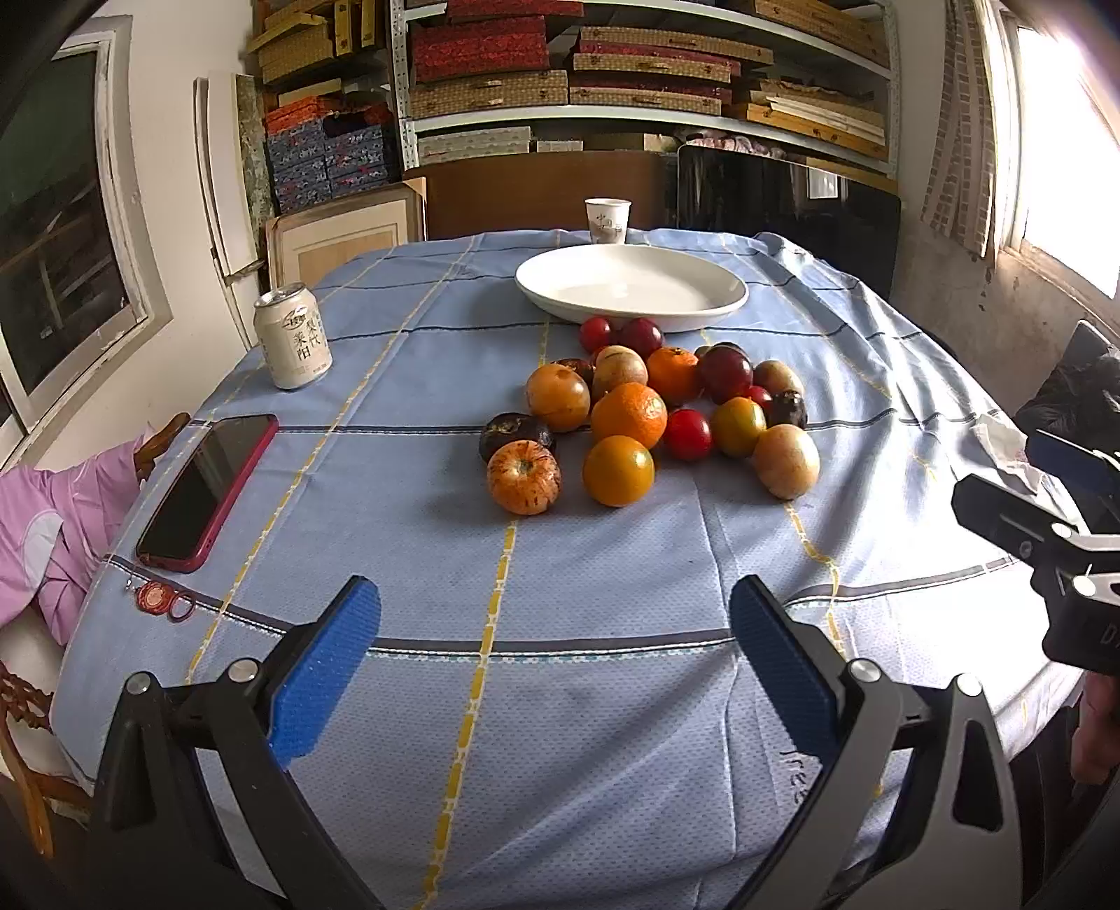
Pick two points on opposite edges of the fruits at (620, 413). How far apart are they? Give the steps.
Real size ≈ 4.4 cm
Edges: (593, 409), (667, 420)
Size in the image = sqrt((667 - 593)^2 + (420 - 409)^2) = 75 px
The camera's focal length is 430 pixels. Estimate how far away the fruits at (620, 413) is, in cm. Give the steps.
Distance from the camera = focal length * real size / size in the image = 430 * 4.4 / 75 = 25.2 cm
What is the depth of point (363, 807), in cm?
11.0
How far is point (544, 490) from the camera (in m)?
0.219
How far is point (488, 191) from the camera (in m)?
1.255
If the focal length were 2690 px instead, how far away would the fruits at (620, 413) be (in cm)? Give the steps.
Distance from the camera = focal length * real size / size in the image = 2690 * 4.4 / 75 = 157.8 cm
